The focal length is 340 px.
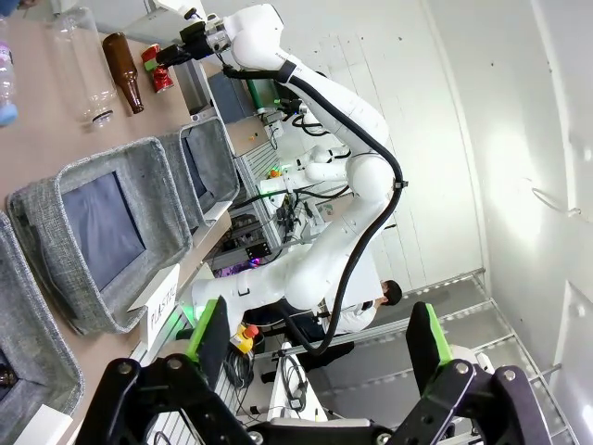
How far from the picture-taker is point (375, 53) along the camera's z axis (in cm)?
291.8

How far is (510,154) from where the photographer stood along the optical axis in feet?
7.995

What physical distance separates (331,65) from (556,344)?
3.299m

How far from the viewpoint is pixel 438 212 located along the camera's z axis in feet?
11.229

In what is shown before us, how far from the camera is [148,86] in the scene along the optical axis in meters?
0.749

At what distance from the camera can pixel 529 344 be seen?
103.18 inches

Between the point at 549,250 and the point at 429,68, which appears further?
the point at 429,68

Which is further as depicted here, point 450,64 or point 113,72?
point 450,64

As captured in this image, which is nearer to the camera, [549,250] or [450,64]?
[549,250]

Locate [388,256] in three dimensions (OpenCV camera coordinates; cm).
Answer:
(102.5, 32.0, 363.2)

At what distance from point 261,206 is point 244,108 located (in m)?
0.601

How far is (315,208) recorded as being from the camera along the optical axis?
9.002ft

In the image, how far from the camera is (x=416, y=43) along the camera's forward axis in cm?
284.1

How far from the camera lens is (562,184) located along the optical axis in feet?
5.968

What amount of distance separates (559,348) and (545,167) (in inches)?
59.91

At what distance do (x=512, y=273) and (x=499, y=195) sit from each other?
0.788 meters

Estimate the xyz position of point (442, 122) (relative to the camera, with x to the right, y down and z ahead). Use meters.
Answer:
(1.491, -1.067, 3.100)

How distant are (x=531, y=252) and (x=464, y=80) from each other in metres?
1.741

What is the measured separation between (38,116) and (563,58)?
8.061 feet

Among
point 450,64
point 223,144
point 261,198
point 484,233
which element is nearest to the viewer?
point 223,144

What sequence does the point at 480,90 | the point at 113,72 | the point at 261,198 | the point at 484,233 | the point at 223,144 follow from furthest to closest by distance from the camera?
1. the point at 484,233
2. the point at 480,90
3. the point at 261,198
4. the point at 223,144
5. the point at 113,72

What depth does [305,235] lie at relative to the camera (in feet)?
7.896

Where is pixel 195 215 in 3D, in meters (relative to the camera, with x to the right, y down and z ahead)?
(-0.215, -0.025, 0.691)
